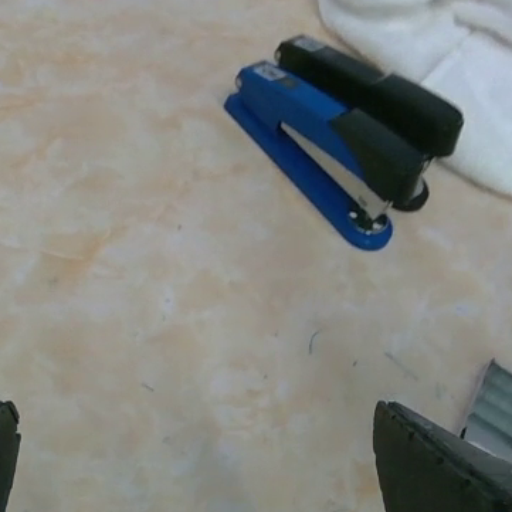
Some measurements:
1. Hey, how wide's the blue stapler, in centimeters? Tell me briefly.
The blue stapler is approximately 9.0 centimeters in width.
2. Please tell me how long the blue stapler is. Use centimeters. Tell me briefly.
Measured end to end, the blue stapler is approximately 14.8 centimeters.
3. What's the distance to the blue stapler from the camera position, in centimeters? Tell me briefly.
The distance from the camera to the blue stapler is 36.9 centimeters.
